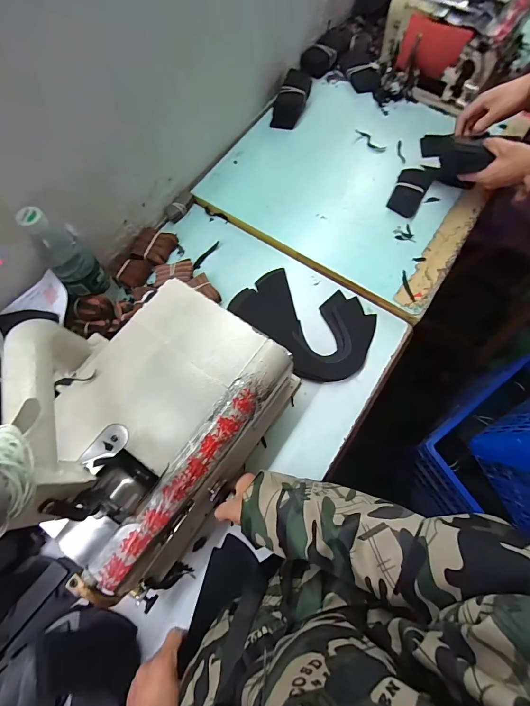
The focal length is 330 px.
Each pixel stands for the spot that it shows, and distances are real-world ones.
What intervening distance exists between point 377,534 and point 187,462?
8.86 inches

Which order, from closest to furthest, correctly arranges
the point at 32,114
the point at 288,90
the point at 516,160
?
the point at 32,114 → the point at 516,160 → the point at 288,90

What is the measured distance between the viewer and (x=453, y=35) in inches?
26.83

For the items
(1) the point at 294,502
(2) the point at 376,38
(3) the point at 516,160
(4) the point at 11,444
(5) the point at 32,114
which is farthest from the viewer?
(2) the point at 376,38

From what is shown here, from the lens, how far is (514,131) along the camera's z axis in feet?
2.544

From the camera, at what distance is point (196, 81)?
24.30 inches

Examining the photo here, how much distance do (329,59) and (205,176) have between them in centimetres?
45.0

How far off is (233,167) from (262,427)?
578 mm

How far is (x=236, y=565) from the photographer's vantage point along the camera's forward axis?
0.478 meters

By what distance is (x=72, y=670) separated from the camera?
0.447 meters

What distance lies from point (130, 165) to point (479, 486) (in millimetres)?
1148

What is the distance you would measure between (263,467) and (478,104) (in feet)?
2.676

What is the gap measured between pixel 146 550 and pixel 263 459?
0.705 feet

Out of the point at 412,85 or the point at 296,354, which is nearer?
the point at 296,354

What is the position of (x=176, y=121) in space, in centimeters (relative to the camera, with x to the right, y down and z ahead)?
(-16.8, -43.9, 62.7)

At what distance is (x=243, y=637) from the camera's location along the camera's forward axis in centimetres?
35.1

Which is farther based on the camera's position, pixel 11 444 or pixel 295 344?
pixel 295 344

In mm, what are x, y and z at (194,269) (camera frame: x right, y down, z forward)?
(-141, -166, 659)

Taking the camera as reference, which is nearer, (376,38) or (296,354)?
(296,354)

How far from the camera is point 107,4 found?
19.27 inches

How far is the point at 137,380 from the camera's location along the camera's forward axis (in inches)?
17.28

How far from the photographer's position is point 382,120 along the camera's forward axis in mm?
779

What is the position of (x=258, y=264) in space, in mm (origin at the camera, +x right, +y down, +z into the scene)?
(-13, -179, 668)
